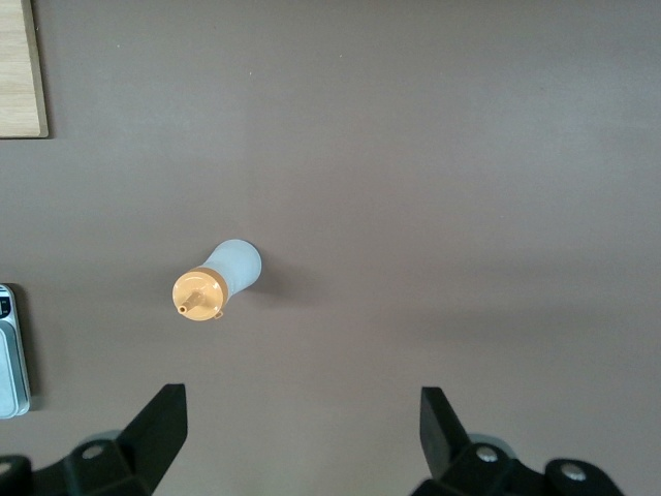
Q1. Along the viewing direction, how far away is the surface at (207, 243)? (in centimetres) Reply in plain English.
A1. About 56.0 cm.

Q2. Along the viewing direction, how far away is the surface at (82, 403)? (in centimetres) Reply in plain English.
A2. About 61.2 cm.

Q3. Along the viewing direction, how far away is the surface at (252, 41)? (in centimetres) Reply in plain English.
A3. About 51.0 cm.

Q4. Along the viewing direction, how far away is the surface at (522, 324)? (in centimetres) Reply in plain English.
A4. About 57.1 cm.

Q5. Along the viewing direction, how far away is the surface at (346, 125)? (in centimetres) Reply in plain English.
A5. About 52.6 cm.

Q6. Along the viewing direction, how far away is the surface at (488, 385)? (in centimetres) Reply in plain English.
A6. About 58.9 cm.

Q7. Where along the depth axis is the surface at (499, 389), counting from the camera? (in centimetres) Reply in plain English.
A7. Approximately 59.0 cm.

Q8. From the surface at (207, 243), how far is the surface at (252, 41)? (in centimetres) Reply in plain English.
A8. That's roughly 27.3 cm.

